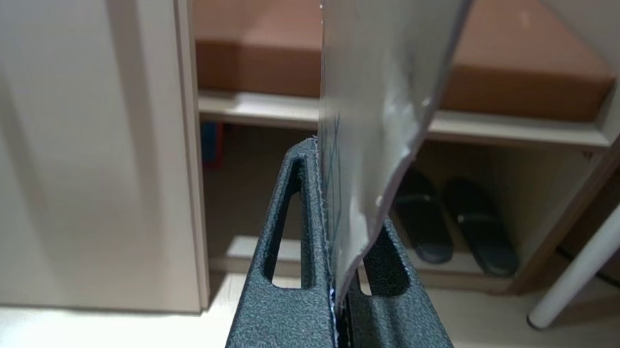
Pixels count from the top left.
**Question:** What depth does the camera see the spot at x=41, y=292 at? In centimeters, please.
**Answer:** 80.3 centimeters from the camera.

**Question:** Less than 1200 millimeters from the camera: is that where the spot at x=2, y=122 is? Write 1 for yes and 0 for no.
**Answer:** 1

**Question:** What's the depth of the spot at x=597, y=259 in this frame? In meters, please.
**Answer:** The spot at x=597, y=259 sits about 0.801 meters away.

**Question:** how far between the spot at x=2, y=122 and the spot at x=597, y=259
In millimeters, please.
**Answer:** Estimated: 956 millimeters.

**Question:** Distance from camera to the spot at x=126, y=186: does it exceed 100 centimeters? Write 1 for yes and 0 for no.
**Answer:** 0

